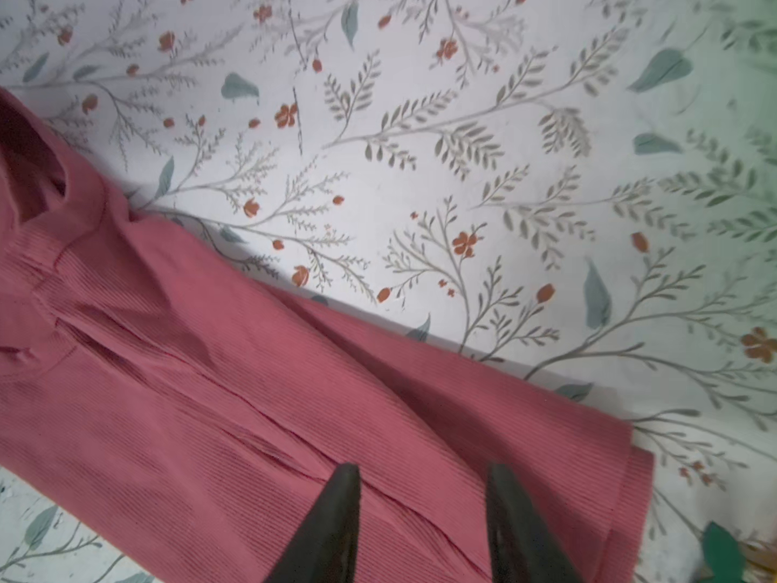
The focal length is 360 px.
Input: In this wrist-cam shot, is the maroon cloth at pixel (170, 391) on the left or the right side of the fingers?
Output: Left.
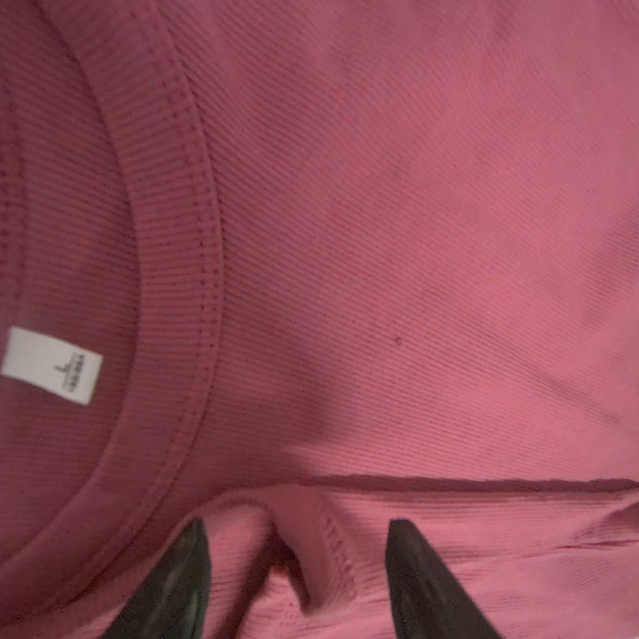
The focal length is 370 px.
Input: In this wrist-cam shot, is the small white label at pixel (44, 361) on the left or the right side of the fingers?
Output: Left.
